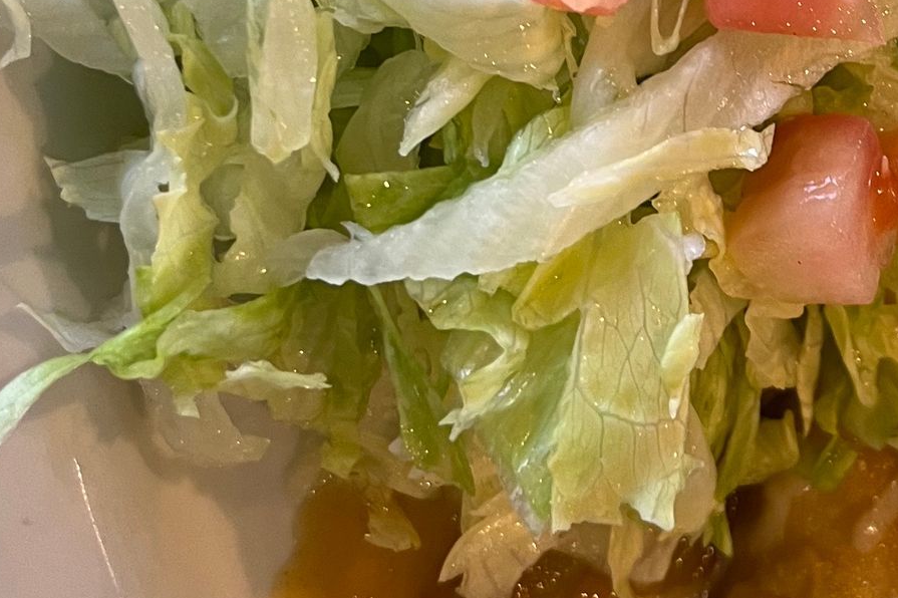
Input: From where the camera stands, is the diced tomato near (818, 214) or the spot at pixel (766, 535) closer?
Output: The diced tomato near (818, 214)
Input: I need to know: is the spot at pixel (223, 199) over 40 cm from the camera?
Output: No
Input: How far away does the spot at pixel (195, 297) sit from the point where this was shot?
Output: 25.2 cm
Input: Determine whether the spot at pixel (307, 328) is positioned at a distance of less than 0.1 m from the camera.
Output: No
